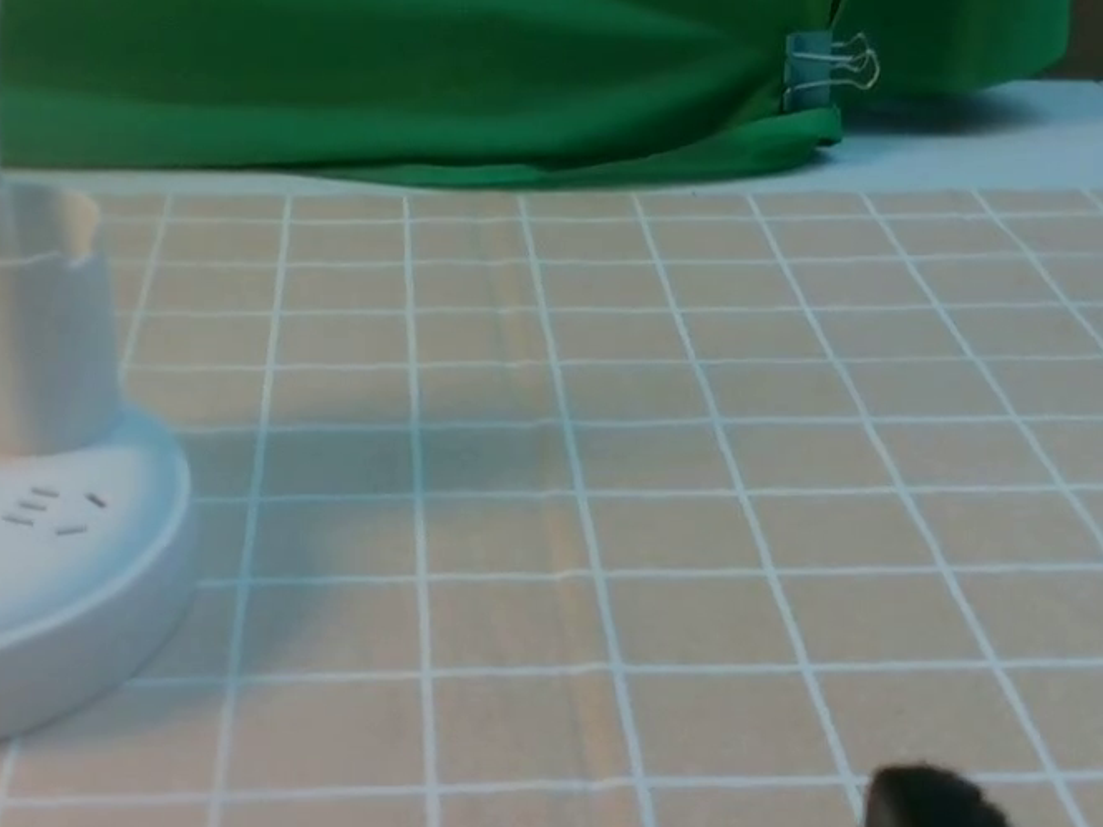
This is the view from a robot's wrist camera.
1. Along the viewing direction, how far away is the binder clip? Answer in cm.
approximately 63cm
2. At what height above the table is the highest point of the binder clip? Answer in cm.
approximately 6cm
